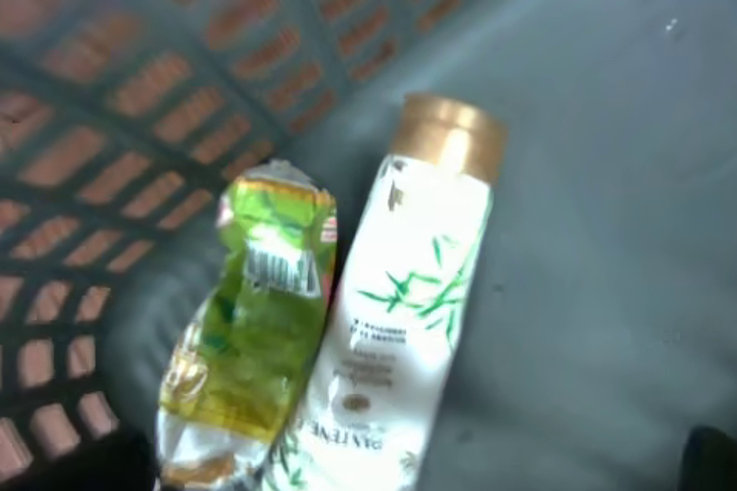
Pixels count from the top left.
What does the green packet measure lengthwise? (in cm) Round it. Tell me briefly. close to 13 centimeters
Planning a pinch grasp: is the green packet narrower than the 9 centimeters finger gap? Yes
